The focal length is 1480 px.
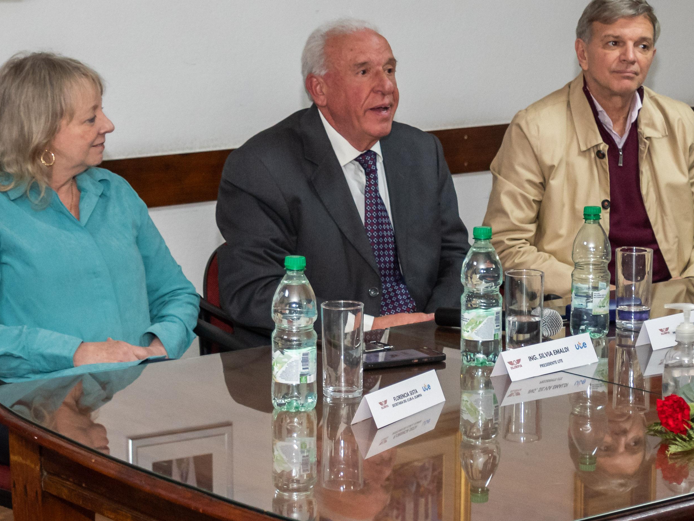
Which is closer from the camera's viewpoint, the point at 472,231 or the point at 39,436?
the point at 39,436

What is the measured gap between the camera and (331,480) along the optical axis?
1.88 meters

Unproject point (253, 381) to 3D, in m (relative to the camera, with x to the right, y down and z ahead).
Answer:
(-0.15, 0.20, 2.43)

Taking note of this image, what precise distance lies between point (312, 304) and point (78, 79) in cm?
82

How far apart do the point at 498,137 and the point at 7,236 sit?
2.32m

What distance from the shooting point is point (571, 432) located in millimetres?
2102

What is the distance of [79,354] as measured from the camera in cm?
289

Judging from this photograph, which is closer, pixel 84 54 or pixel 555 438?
pixel 555 438

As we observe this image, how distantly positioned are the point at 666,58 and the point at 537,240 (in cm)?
183

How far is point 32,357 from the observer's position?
2.87 m

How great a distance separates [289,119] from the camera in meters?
3.51

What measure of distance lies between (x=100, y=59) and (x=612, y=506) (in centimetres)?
264

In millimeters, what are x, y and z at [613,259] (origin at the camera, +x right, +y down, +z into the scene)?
(658, -2, 3641)

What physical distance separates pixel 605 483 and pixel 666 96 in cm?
265

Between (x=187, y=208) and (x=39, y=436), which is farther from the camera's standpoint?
(x=187, y=208)

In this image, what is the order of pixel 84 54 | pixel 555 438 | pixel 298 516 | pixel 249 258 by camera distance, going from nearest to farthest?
pixel 298 516 < pixel 555 438 < pixel 249 258 < pixel 84 54

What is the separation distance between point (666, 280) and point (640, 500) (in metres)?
1.96

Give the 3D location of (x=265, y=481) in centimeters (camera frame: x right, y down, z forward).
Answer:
(-10, 28, 188)

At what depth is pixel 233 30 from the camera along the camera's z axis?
4.30 m

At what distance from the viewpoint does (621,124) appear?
3.77 m

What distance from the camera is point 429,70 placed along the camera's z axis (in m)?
4.72

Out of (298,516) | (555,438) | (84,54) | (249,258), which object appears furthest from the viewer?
(84,54)

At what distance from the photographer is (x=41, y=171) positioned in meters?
2.99
